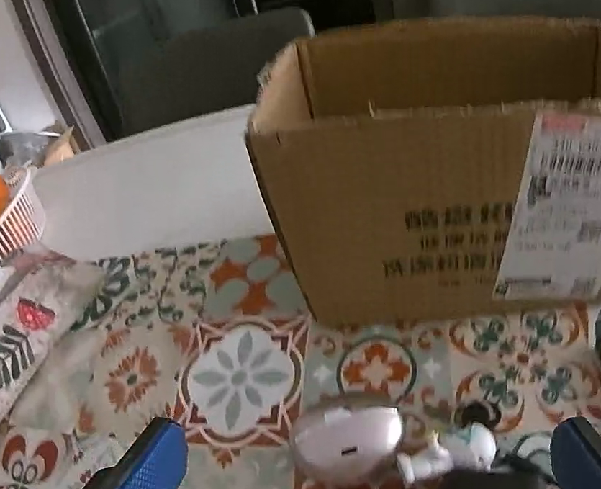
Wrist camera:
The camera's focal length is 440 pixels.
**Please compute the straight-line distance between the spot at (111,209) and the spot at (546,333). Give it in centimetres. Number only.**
48.5

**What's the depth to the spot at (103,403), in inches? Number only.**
11.8

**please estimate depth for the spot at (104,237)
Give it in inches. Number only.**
18.6

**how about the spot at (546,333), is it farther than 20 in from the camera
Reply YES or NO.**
NO

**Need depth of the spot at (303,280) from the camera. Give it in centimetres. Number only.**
26.2

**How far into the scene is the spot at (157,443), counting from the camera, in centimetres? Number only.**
9.4

